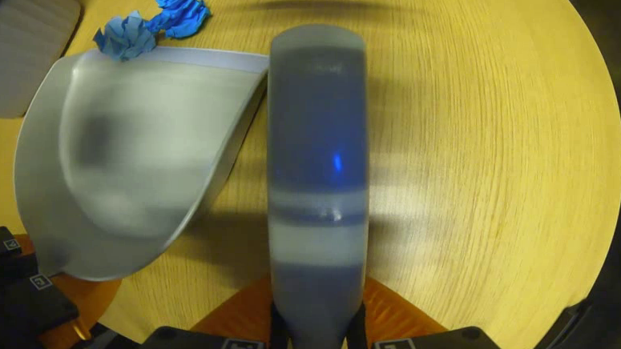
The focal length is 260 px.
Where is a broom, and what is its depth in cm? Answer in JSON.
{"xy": [318, 162], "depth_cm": 7.8}
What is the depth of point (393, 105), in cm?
12.9
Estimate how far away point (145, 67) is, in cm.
13.2
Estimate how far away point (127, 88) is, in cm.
12.9
